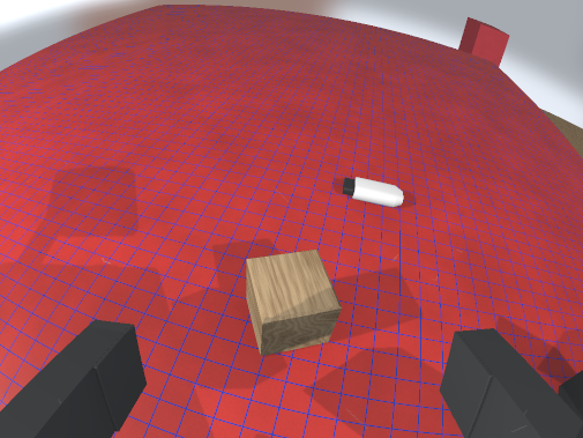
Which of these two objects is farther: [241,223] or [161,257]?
[241,223]

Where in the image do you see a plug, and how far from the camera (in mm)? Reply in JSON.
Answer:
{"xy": [373, 192], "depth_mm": 231}

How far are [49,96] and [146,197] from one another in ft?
0.93

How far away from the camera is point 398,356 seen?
0.15 meters

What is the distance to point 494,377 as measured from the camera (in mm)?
63

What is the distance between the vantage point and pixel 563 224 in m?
0.25

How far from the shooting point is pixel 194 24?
638mm

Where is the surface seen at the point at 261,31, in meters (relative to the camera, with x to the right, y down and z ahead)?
(-0.060, -0.369, 0.608)

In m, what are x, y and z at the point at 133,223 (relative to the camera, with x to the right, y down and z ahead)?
(-0.099, 0.002, 0.200)

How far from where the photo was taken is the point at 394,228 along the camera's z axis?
0.726 ft

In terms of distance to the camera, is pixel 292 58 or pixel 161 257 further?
pixel 292 58

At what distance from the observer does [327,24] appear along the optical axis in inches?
29.14

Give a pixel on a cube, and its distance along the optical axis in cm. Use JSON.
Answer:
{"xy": [290, 301], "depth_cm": 13.3}

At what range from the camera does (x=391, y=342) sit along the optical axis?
0.16 m

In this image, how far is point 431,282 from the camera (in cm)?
19.0

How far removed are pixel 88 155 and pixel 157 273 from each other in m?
0.15

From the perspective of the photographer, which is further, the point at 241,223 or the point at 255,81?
the point at 255,81

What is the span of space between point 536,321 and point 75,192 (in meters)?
0.33

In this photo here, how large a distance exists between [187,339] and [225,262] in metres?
0.05
